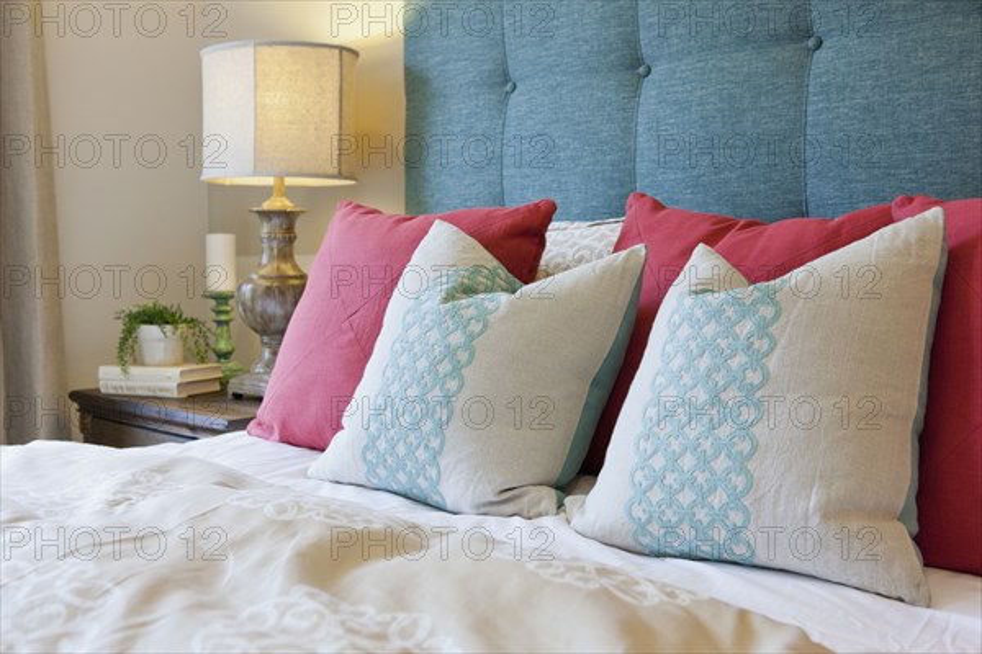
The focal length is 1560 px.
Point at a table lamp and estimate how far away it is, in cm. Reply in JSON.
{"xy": [274, 149], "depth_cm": 298.5}
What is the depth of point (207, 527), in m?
1.813
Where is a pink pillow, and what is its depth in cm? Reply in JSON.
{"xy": [953, 399], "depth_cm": 193.4}
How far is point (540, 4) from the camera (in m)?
2.810
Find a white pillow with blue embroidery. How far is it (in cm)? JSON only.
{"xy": [779, 416], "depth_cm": 188.2}
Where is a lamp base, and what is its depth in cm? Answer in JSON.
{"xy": [269, 296], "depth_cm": 305.3}
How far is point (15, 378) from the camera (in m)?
3.337
